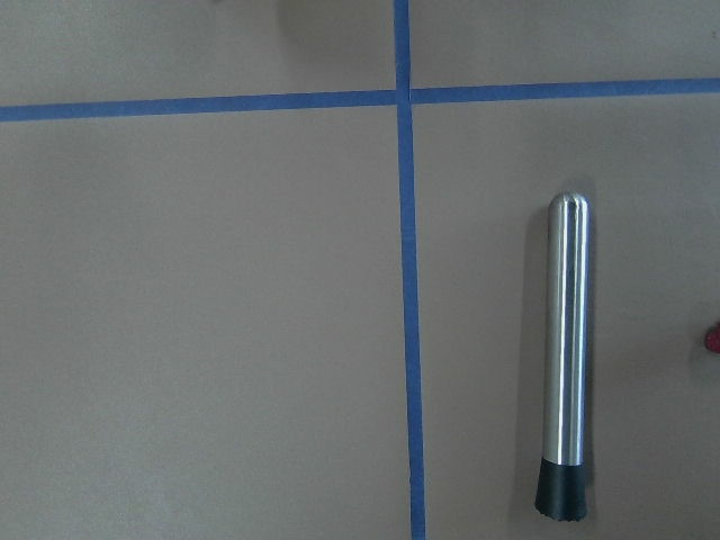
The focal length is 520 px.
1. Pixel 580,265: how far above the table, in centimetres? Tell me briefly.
It's 1.8 cm up.
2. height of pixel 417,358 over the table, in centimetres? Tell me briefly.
It's 0.0 cm up.
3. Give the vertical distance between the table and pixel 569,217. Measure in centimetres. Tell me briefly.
Its height is 1.8 cm.
